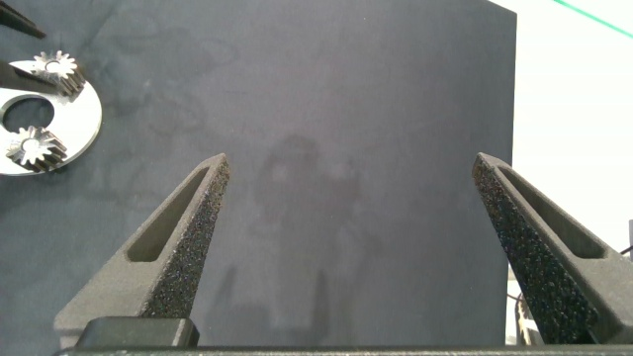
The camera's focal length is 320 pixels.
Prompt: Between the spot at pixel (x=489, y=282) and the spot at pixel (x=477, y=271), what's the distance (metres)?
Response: 0.021m

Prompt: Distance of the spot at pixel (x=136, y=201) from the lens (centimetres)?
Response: 35.4cm

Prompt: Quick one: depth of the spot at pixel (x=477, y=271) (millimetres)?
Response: 424mm

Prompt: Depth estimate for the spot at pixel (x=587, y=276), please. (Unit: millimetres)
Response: 70mm

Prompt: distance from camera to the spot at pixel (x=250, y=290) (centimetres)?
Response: 35.3cm

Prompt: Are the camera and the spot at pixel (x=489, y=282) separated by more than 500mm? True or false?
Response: False

